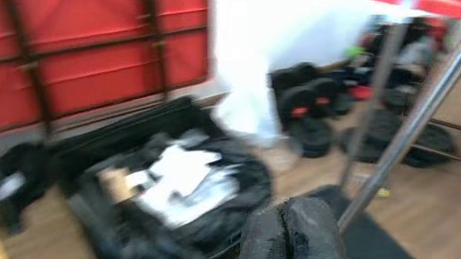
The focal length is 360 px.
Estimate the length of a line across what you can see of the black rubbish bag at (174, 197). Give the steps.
Actual size: about 49.3 cm
Edges: (85, 230), (264, 165)
Size in the image = sqrt((264 - 85)^2 + (230 - 165)^2) = 190 px
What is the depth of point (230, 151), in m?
1.061
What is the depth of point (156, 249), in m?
0.826
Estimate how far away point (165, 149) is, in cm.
105.1
